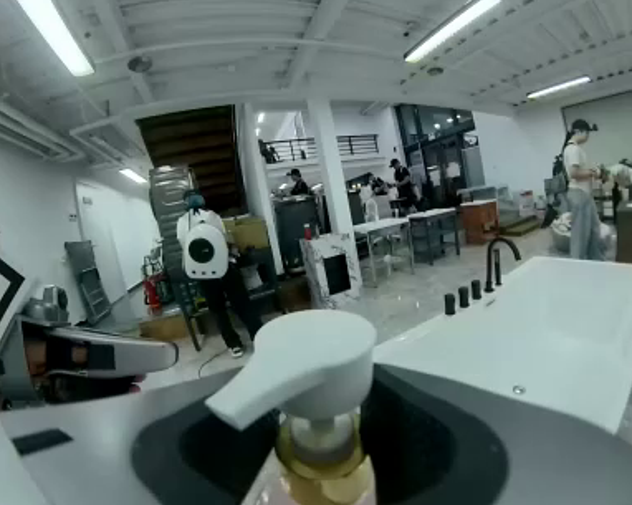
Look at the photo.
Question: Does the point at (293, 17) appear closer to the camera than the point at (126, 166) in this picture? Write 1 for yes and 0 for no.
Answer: 1

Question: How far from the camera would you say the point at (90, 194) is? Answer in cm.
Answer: 338 cm

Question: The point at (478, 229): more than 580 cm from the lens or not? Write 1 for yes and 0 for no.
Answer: 0

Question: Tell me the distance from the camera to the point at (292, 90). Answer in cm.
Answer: 283 cm

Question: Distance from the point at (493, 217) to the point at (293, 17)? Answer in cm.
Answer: 446 cm

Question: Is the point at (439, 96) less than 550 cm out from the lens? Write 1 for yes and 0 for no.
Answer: 1

